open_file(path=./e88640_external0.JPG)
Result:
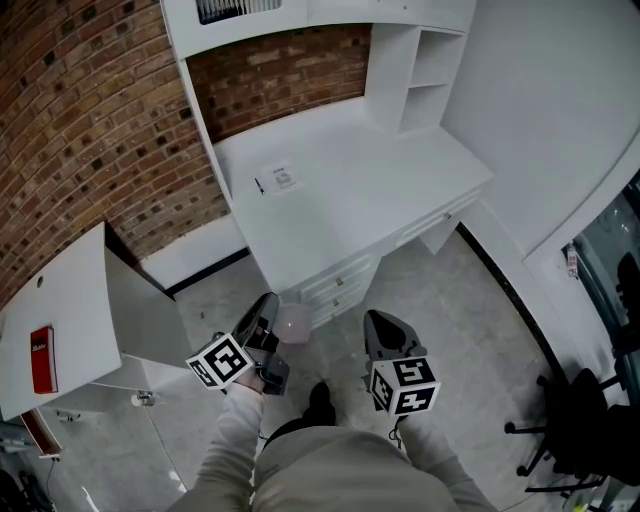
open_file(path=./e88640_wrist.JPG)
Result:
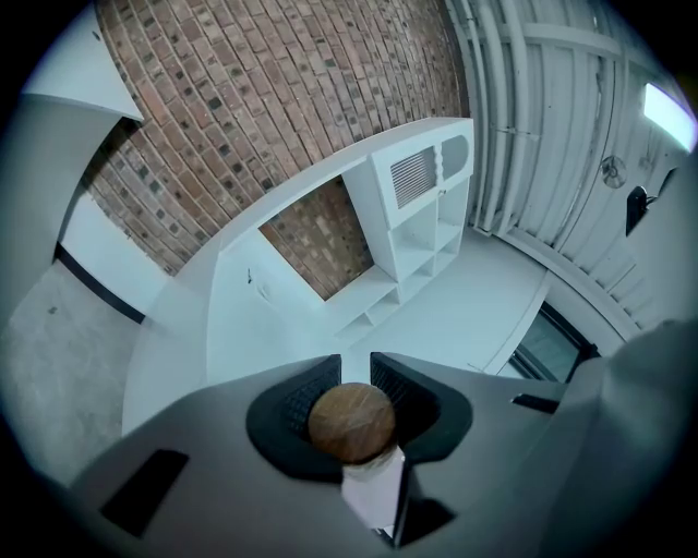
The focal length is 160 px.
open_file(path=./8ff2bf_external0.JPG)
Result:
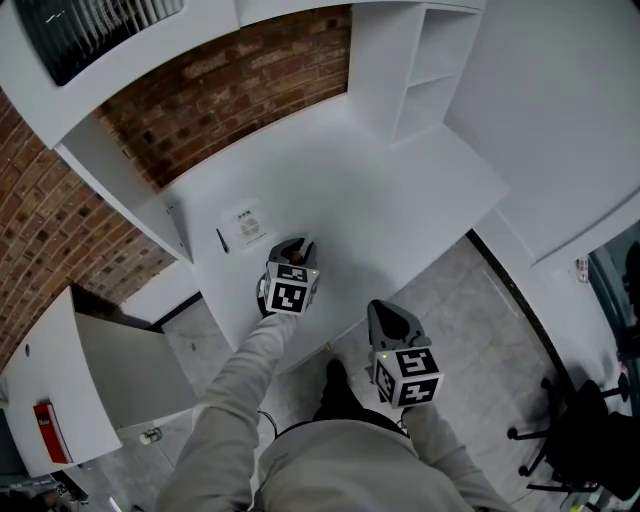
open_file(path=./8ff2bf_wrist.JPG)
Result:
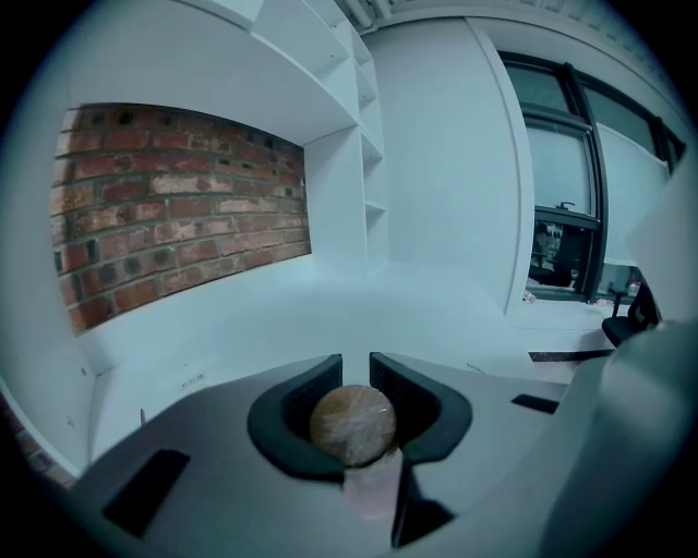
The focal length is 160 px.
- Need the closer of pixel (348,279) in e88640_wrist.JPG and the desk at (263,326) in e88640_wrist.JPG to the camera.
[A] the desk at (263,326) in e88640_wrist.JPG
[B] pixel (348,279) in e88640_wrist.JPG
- A
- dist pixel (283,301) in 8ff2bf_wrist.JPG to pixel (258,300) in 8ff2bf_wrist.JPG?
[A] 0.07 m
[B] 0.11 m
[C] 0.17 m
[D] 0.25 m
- A
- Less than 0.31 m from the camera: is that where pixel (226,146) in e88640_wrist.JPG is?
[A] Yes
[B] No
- B
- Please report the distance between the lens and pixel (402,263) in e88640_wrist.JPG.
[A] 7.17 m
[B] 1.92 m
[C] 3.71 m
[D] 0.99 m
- D
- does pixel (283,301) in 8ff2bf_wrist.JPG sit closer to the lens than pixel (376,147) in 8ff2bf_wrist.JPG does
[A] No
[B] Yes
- B
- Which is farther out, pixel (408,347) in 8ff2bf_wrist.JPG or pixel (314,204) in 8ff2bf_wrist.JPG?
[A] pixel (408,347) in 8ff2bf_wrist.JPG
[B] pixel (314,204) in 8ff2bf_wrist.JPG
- B
